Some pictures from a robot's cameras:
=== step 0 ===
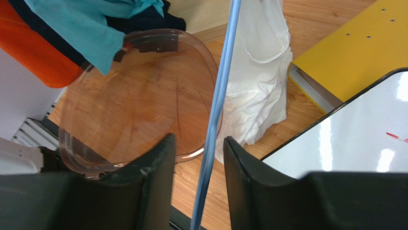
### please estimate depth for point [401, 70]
10.7 in.

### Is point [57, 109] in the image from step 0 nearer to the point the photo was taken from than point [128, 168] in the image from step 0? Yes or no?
No.

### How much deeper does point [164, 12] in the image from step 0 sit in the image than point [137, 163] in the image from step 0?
22.6 in.

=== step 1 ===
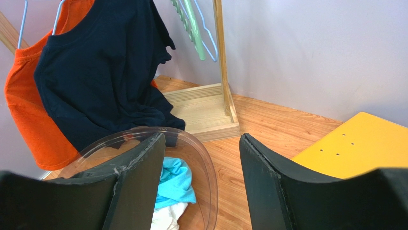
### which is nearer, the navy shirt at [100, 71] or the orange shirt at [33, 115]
The orange shirt.

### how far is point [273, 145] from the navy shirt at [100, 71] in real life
21.3 in.

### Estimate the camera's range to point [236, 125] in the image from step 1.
25.8 in.

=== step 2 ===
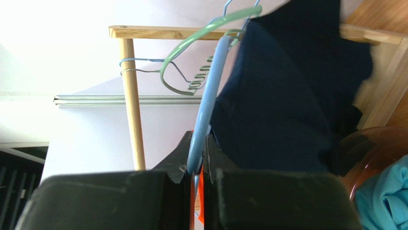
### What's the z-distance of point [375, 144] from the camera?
17.9 in.

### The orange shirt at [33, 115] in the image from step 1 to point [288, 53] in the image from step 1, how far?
26.8 in.

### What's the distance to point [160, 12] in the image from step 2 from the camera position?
20.5 in.

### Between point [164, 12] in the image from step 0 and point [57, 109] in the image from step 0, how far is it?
19.6 in.

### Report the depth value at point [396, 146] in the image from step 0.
11.0 in.

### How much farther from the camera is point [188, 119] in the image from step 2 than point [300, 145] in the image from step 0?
20.1 in.

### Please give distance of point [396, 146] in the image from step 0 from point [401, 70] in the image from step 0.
4.0 in.

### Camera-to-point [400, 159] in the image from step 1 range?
17.5 in.

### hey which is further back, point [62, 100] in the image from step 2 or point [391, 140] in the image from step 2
Point [62, 100] in the image from step 2.

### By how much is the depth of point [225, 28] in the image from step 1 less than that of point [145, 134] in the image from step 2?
6.5 in.

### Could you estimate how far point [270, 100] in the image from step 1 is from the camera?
30.2 in.

